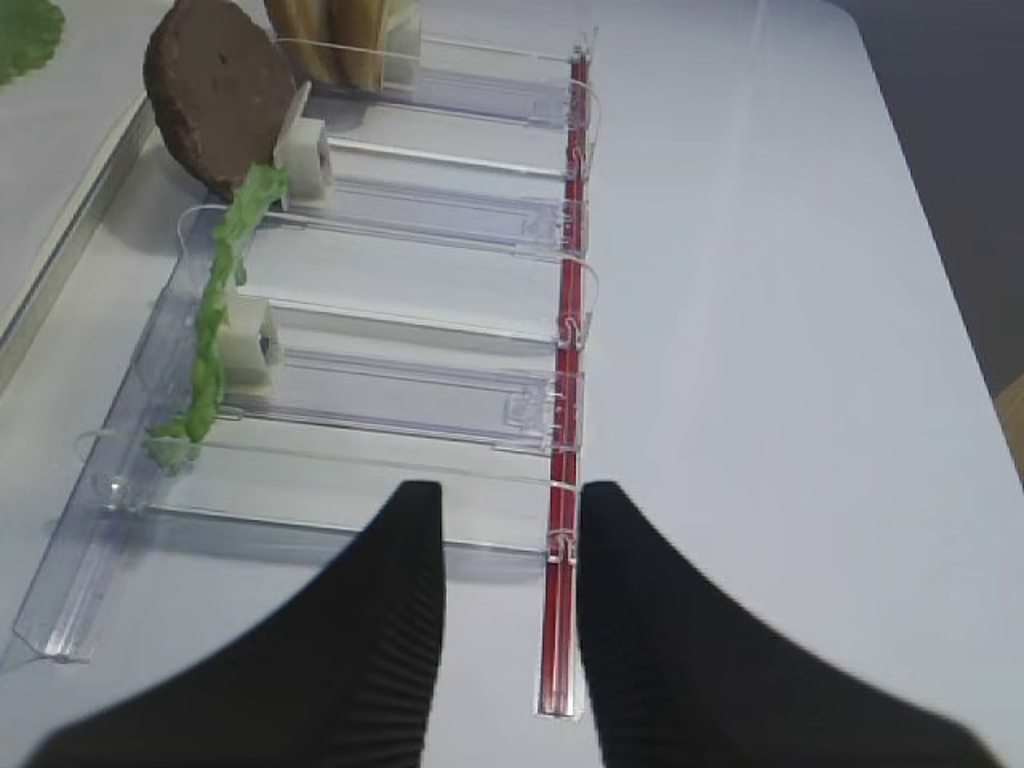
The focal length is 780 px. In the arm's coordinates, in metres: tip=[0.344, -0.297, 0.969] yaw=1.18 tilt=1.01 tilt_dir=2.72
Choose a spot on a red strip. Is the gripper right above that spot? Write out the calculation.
Red strip: pixel (560, 612)
Going straight down, the gripper lands at: (484, 737)
Offset right in the image ≈ 0.028 m
Offset up in the image ≈ 0.043 m
Image right, in the arm's axes = (cos(yaw), sin(yaw)) = (cos(1.18), sin(1.18)) = (0.381, 0.925)
Image up, in the arm's axes = (-sin(yaw), cos(yaw)) = (-0.925, 0.381)
Move = offset right × image right + offset up × image up = 0.028 × (0.381, 0.925) + 0.043 × (-0.925, 0.381) = (-0.029, 0.042) m
Goal = tip + move = (0.344, -0.297) + (-0.029, 0.042) = (0.315, -0.255) m
Distance to move = √((-0.029)² + 0.042²) = 0.051 m
Lined up (within 0.02 m)? 0.051 ≥ 0.02, so no
